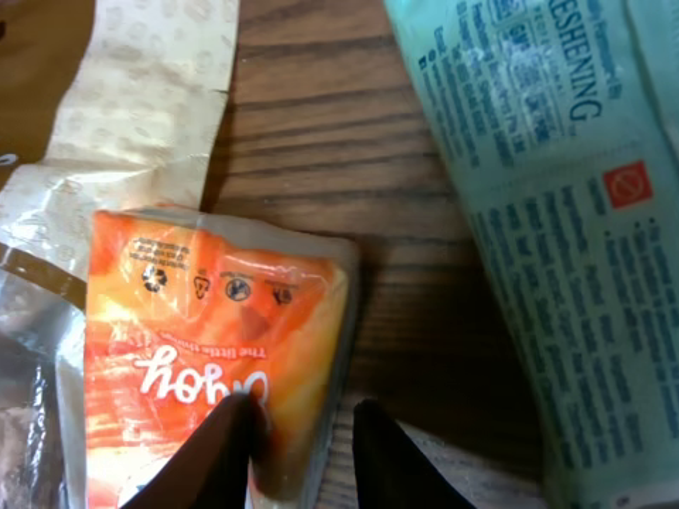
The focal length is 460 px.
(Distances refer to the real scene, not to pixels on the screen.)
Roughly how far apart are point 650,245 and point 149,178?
0.304 ft

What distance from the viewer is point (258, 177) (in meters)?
0.108

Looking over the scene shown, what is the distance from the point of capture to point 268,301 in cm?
8.4

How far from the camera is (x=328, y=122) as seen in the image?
10.0cm

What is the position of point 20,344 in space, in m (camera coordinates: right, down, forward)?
(-0.080, 0.023, 0.109)

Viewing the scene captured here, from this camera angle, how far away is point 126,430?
93mm

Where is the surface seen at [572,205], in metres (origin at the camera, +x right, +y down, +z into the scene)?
(0.032, -0.007, 0.065)

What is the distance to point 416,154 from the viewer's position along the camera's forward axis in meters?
0.095

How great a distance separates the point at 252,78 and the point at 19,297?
0.251ft

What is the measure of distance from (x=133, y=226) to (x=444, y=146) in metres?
0.060

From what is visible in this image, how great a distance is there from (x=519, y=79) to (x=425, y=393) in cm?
6.6

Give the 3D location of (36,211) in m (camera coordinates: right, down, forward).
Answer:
(-0.069, -0.010, 0.098)

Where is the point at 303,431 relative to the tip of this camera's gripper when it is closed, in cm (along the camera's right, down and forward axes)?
(0.0, -0.1, -0.7)

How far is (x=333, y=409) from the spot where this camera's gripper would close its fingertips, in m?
0.007

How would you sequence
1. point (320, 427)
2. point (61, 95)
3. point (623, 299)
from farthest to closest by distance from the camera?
point (61, 95), point (320, 427), point (623, 299)

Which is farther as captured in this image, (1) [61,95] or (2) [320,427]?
(1) [61,95]

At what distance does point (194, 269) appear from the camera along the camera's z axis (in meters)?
0.086

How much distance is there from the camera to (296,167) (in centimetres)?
10.4

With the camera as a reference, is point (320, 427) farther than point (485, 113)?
Yes

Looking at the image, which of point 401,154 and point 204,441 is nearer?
point 204,441

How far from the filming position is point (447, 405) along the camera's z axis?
10.0cm

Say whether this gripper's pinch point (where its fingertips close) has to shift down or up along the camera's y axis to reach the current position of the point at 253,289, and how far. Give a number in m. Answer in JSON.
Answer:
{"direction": "up", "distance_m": 0.028}

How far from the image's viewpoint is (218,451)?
6.8cm

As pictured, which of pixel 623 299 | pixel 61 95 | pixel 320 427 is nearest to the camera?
pixel 623 299

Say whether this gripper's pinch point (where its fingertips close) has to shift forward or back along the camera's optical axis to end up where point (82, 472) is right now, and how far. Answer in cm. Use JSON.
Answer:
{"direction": "forward", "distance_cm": 2.0}

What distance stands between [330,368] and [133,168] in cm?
6.2

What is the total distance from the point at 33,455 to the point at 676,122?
14.7 centimetres
